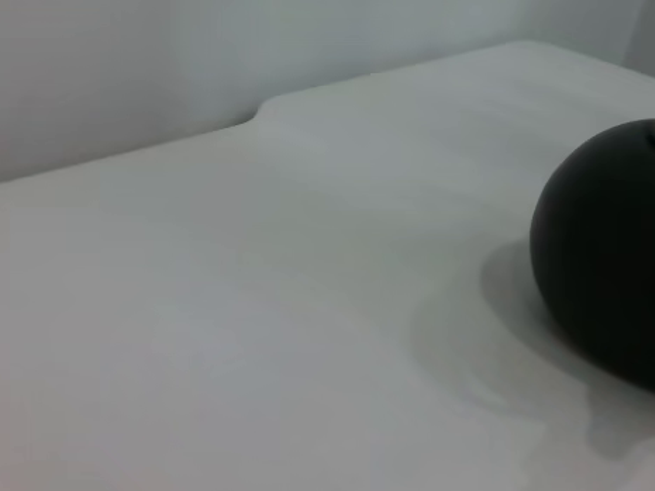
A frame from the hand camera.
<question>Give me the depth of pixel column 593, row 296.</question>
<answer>Around 13.1 inches.</answer>
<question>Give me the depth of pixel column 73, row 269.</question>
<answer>Around 13.9 inches.</answer>
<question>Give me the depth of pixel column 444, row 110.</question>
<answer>Around 24.4 inches.</answer>
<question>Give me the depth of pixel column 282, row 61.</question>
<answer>Around 22.7 inches.</answer>
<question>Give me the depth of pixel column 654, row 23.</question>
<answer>Around 37.5 inches.</answer>
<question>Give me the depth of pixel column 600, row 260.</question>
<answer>Around 12.9 inches.</answer>
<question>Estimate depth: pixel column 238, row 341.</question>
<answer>Around 12.9 inches.</answer>
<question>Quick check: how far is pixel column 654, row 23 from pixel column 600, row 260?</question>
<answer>Around 28.2 inches.</answer>
